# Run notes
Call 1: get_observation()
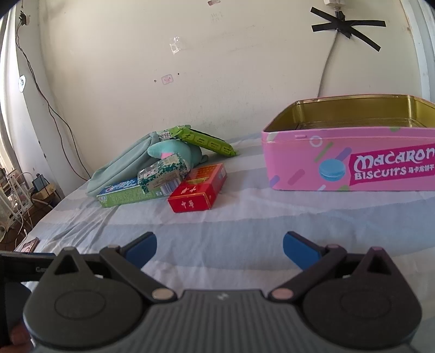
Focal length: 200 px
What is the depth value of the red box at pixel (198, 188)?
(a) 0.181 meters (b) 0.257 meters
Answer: (b) 0.257 meters
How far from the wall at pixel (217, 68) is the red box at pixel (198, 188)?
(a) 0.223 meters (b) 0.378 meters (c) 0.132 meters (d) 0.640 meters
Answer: (b) 0.378 meters
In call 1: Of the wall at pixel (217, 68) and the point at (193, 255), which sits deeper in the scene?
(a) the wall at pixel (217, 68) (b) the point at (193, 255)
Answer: (a) the wall at pixel (217, 68)
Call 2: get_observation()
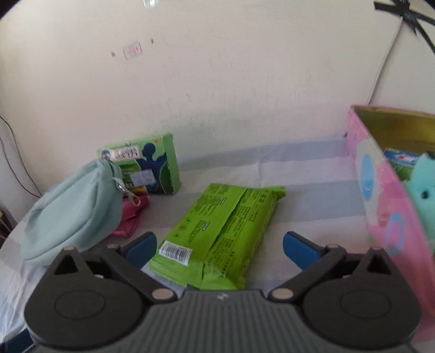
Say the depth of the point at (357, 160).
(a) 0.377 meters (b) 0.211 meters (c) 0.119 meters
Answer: (b) 0.211 meters
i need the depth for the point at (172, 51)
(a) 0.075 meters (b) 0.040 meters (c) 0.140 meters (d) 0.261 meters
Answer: (d) 0.261 meters
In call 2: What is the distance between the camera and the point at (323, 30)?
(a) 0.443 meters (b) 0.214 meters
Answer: (b) 0.214 meters
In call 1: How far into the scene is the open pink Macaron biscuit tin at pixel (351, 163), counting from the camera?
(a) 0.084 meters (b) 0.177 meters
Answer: (b) 0.177 meters
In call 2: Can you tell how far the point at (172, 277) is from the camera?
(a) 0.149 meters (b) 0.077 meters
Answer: (a) 0.149 meters
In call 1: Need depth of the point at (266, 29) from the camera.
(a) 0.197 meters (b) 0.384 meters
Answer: (b) 0.384 meters
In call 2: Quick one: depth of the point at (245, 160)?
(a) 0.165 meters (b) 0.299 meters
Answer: (b) 0.299 meters
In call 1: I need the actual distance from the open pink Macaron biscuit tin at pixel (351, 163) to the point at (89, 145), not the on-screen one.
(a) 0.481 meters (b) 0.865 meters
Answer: (b) 0.865 meters
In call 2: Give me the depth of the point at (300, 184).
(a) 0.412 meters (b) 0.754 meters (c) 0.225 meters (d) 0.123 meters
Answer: (c) 0.225 meters
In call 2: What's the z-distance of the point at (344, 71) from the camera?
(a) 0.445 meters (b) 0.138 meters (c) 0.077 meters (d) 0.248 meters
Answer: (d) 0.248 meters
